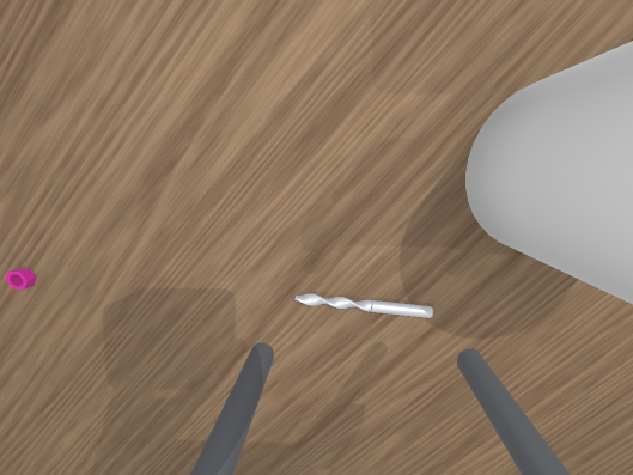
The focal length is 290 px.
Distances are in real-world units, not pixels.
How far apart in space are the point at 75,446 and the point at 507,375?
0.268 metres

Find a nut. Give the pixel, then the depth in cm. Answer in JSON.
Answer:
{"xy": [17, 278], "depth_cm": 16.1}

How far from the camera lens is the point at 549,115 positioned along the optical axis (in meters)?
0.084

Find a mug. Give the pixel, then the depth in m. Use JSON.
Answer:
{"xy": [602, 166], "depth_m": 0.062}

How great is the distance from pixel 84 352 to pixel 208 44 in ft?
0.574

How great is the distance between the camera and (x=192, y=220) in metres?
0.148

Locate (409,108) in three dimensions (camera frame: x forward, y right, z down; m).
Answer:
(0.128, 0.042, -0.057)

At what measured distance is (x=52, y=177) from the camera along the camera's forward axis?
5.84 inches

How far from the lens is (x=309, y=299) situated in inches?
5.87

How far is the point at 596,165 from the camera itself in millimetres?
64

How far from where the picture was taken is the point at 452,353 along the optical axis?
0.155 m

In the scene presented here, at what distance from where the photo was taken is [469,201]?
134 millimetres

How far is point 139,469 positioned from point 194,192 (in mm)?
186

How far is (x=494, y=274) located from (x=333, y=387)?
0.109m

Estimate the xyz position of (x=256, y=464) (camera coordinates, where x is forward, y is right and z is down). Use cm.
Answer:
(18.4, -3.7, 14.6)

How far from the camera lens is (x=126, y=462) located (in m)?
0.190
